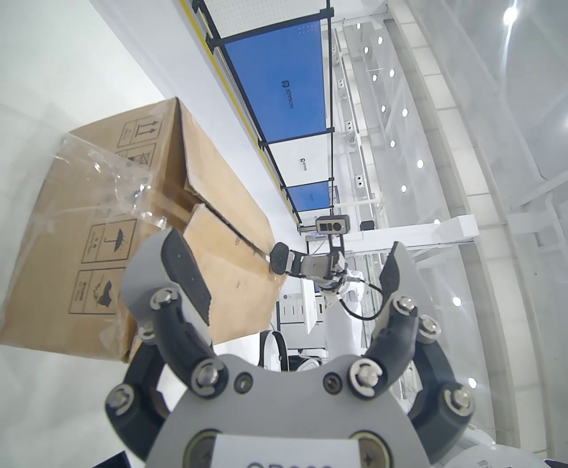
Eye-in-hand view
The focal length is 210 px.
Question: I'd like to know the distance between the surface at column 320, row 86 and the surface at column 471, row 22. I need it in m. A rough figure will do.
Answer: 4.37 m

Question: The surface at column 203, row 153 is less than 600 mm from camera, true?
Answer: yes

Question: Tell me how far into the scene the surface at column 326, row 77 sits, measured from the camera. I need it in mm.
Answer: 2333 mm

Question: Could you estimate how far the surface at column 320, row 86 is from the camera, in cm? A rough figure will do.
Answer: 240 cm

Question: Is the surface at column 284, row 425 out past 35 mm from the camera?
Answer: yes

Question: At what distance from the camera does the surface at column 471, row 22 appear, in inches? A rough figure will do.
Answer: 144 in

